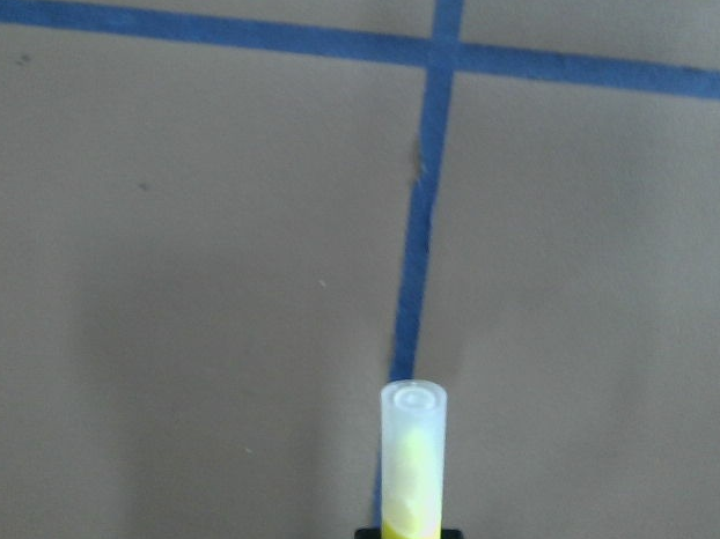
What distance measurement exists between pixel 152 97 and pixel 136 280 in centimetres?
7.3

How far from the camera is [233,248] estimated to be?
0.21 meters

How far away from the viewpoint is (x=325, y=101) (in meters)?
0.20

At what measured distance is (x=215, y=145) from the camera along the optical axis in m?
0.21

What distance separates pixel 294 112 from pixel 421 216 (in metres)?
0.06

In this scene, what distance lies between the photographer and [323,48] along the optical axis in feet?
0.66

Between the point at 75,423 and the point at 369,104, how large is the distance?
184 mm

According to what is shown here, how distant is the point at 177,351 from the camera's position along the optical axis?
22.4 cm

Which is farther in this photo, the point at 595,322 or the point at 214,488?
the point at 214,488

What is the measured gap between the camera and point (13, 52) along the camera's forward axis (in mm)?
208

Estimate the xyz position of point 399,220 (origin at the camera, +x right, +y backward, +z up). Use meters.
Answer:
(0.016, -0.209, 0.019)

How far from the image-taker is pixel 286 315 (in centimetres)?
21.8

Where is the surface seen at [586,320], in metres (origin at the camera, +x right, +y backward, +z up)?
(0.089, -0.211, -0.020)

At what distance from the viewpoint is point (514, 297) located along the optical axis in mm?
211

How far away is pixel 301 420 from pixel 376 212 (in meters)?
0.09

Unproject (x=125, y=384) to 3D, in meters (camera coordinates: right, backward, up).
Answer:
(-0.100, -0.228, -0.049)

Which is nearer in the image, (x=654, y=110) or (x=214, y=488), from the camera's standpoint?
(x=654, y=110)

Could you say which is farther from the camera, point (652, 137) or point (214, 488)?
point (214, 488)

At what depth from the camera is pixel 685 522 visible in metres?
0.22

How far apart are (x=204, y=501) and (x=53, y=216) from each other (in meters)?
0.14

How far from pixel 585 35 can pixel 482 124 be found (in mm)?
48
